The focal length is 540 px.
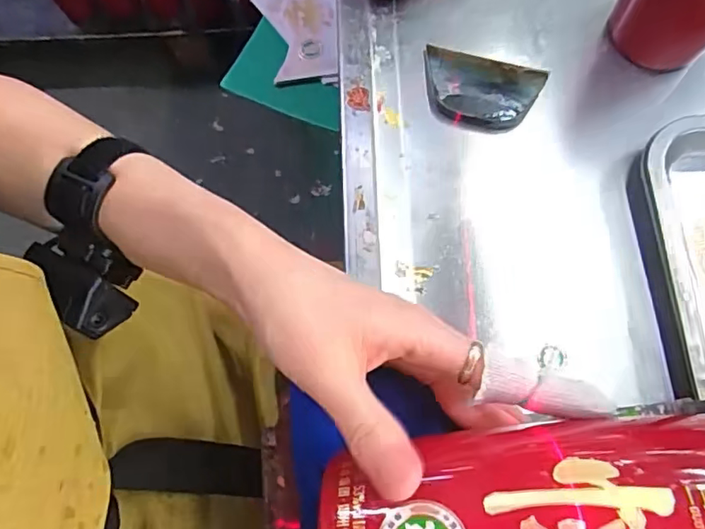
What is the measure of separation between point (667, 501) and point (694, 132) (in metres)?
0.28

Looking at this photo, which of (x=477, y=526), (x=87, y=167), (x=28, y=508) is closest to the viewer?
(x=28, y=508)

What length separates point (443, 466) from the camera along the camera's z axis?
22.3 centimetres

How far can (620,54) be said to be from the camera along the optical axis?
42.1cm

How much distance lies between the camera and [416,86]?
39.8cm

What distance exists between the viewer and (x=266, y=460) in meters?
0.30

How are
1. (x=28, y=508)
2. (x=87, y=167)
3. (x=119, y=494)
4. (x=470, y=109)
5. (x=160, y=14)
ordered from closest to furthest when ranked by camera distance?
1. (x=28, y=508)
2. (x=87, y=167)
3. (x=119, y=494)
4. (x=470, y=109)
5. (x=160, y=14)

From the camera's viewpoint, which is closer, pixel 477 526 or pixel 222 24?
pixel 477 526

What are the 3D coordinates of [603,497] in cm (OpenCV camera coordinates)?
(8.9, 8.2, 19.0)

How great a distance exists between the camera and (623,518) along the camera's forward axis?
18.6 cm

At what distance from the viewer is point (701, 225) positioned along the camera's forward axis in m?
0.35

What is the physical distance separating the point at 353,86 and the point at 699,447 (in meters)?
0.30

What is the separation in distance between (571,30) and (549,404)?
32.7 centimetres

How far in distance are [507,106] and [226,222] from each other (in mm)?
233

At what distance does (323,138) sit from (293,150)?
0.265 feet

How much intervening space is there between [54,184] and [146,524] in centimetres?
19.6

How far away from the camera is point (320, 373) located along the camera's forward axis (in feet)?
0.72

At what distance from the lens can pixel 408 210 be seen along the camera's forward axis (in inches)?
14.38

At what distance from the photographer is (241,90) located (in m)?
0.71

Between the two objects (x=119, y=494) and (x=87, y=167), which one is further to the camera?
(x=119, y=494)

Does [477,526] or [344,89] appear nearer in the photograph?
[477,526]

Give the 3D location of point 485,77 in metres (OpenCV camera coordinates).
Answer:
(0.097, -0.136, 0.393)

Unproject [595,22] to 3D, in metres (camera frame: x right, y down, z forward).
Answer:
(0.194, -0.193, 0.429)
